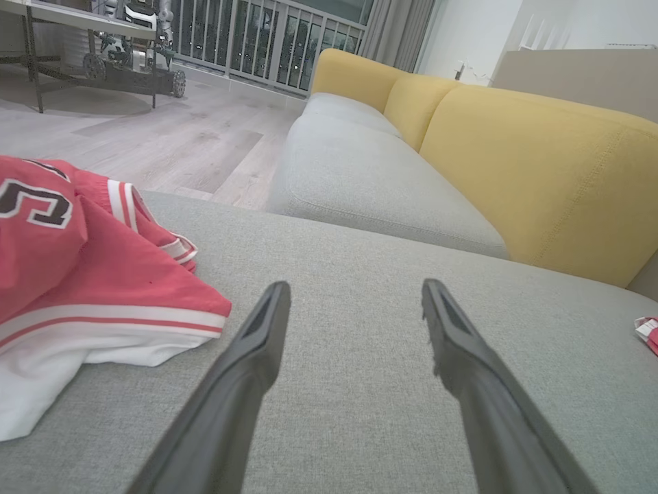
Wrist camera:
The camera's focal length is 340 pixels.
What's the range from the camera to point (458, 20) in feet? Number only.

8.2

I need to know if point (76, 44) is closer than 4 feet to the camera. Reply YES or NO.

NO

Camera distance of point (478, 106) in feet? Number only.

3.9

